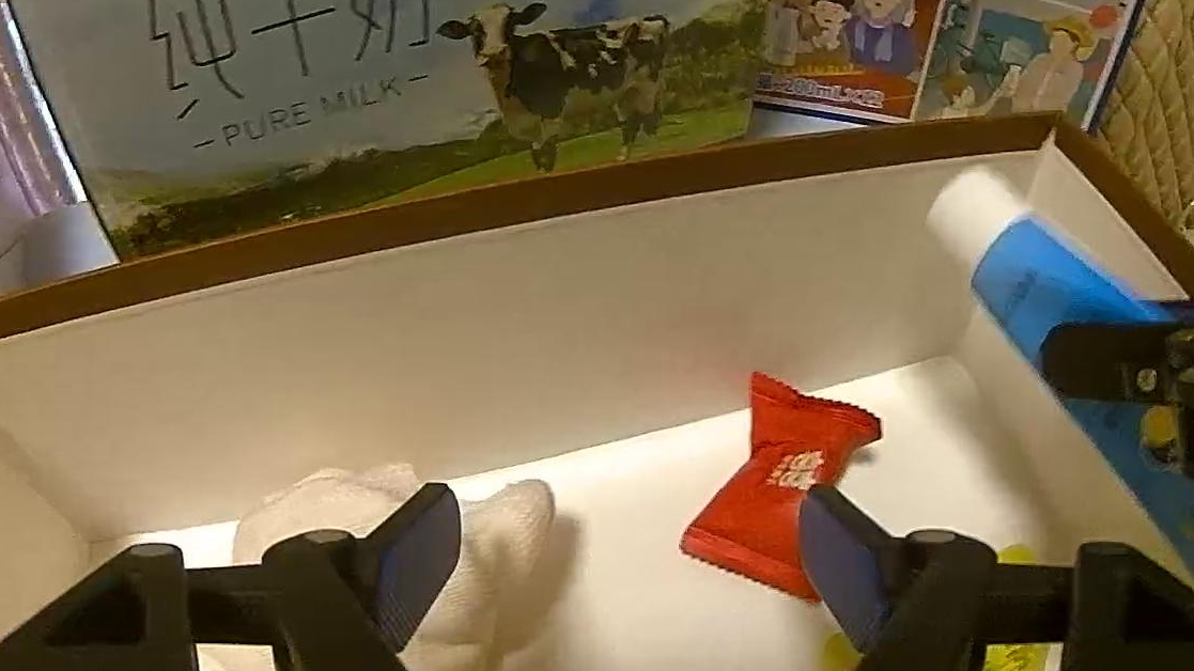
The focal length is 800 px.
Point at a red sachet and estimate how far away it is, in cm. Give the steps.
Location: (772, 483)
Opposite edges: (744, 578), (816, 398)
Size in pixels = sqrt((816 - 744)^2 + (578 - 398)^2) = 194 px
Actual size: about 6.1 cm
Depth = focal length * actual size / size in pixels = 800 * 6.1 / 194 = 25.2 cm
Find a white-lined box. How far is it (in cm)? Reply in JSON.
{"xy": [483, 311], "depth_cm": 20.6}
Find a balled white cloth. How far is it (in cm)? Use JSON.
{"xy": [483, 536], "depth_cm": 19.5}
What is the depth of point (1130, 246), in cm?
20.0
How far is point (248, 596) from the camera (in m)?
0.084
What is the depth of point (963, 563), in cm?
9.2
